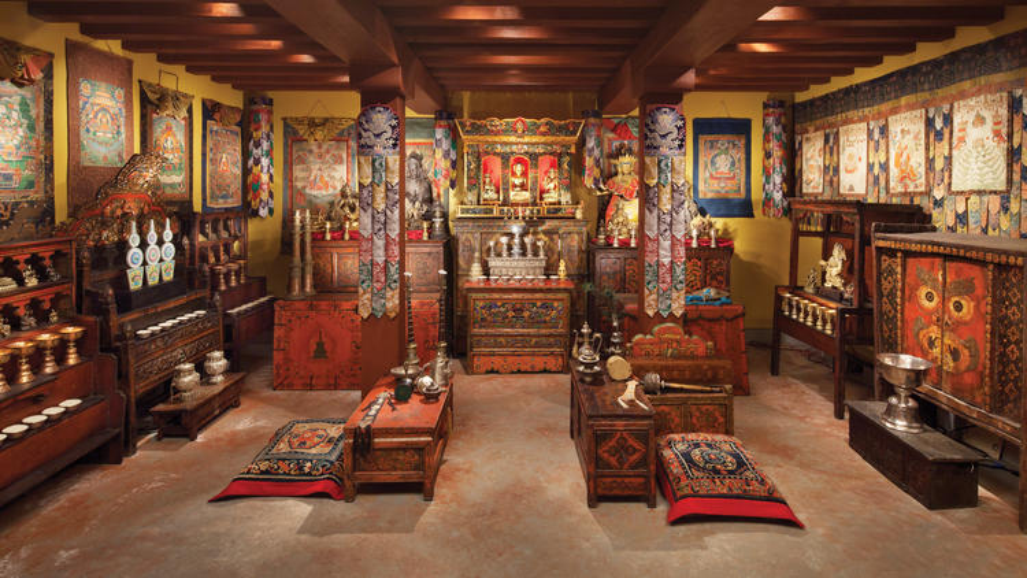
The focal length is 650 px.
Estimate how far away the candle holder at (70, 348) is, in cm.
530.9
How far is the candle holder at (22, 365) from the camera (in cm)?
482.8
